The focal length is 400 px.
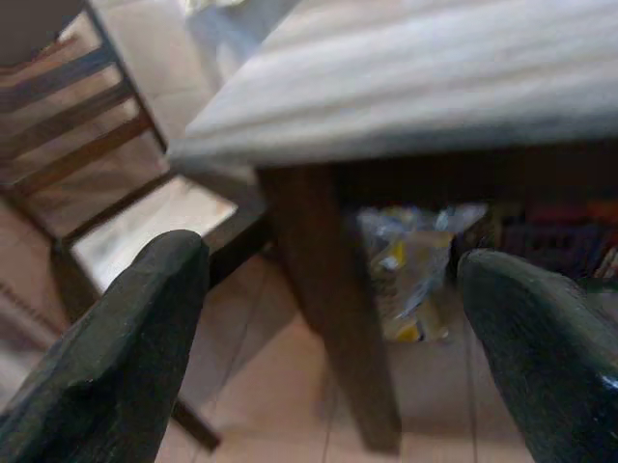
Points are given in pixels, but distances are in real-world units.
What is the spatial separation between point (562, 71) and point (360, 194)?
15.6 centimetres

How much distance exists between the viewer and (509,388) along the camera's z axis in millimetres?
82

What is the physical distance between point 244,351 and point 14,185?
61.3 cm

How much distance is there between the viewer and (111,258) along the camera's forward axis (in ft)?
2.425

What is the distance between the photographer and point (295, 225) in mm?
348

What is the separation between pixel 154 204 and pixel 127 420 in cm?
84.1

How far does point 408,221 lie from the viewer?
752 millimetres

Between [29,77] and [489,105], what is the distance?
0.904 m

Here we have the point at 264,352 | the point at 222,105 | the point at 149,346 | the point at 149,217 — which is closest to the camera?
the point at 149,346

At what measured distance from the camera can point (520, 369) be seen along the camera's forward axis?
0.078 metres

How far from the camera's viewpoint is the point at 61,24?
0.793 metres

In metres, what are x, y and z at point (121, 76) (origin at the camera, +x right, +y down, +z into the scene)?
(-0.412, -0.325, 0.844)

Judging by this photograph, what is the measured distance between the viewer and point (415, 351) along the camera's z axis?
0.883 m

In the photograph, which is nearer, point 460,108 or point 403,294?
point 460,108

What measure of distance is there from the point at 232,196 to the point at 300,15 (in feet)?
1.259

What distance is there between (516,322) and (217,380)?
961 mm

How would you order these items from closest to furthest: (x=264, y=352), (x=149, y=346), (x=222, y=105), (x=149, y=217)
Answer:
1. (x=149, y=346)
2. (x=222, y=105)
3. (x=149, y=217)
4. (x=264, y=352)

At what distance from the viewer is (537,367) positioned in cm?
7.2

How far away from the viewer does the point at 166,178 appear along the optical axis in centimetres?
90.1

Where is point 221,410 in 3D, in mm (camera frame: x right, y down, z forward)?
(-205, 412, 880)

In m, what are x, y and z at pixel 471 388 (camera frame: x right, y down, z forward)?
(0.326, 0.331, 0.805)

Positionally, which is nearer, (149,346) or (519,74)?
(149,346)
